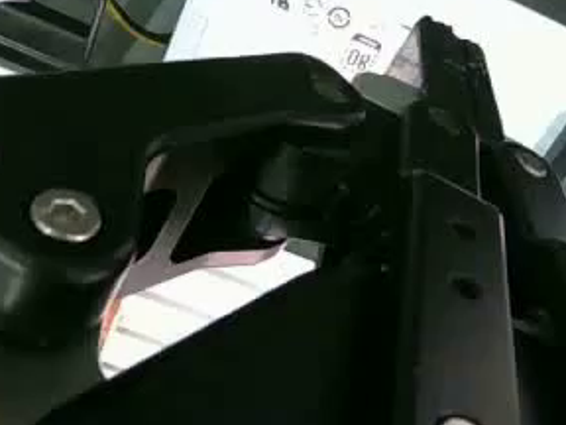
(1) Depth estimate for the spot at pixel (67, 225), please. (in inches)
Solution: That's 3.0 inches.
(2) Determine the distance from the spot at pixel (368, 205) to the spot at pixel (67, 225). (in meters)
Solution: roughly 0.048 meters
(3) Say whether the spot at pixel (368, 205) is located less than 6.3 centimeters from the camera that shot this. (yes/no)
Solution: no
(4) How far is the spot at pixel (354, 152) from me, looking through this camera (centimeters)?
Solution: Looks like 11.2 centimeters.
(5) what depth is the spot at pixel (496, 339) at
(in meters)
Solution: I'd say 0.076 meters.
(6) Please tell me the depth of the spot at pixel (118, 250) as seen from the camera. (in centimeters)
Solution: Maybe 7.6 centimeters.
